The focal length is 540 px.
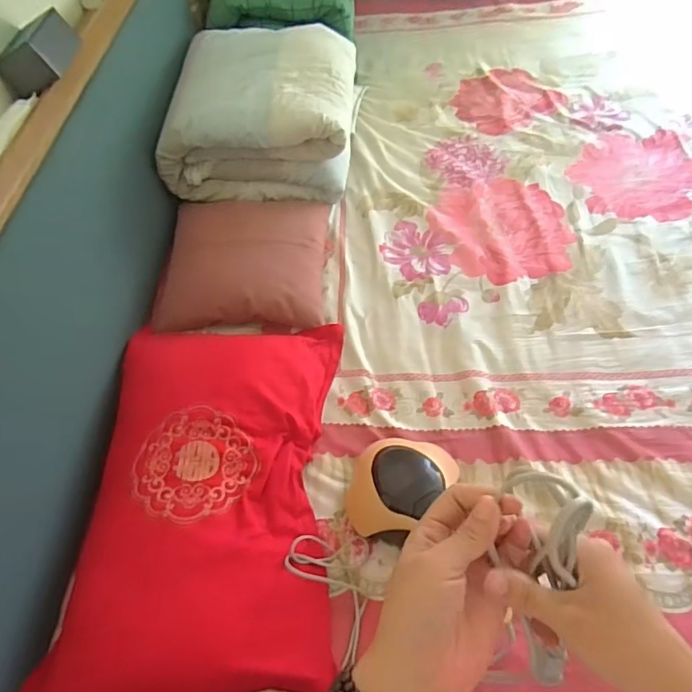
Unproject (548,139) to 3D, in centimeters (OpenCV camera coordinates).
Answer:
(56.5, -57.6, 150.1)

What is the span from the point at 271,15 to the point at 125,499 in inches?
54.77

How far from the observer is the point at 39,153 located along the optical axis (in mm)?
932

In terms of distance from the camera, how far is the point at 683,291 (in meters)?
1.14

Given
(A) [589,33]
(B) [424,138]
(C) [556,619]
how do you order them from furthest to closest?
1. (A) [589,33]
2. (B) [424,138]
3. (C) [556,619]

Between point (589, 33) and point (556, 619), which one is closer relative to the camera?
point (556, 619)

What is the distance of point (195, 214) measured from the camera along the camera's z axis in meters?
1.31

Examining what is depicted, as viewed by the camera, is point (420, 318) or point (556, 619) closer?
point (556, 619)

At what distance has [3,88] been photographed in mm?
974

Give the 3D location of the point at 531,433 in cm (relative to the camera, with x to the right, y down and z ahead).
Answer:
(34.5, 16.2, 100.0)

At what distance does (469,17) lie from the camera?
6.352 ft

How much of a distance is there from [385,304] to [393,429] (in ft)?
1.00

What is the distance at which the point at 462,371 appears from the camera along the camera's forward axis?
1.10 meters

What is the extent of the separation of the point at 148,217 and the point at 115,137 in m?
0.18

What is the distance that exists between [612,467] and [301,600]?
58.5cm

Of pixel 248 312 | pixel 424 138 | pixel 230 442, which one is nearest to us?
pixel 230 442

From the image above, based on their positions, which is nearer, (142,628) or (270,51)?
(142,628)

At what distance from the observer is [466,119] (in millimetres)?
1575

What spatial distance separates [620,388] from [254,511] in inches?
28.62

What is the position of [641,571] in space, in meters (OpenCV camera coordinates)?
(0.465, 0.354, 0.846)

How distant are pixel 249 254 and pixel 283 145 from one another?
0.29 metres

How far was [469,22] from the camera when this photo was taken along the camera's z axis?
1.91m

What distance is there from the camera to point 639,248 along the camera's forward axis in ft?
4.03
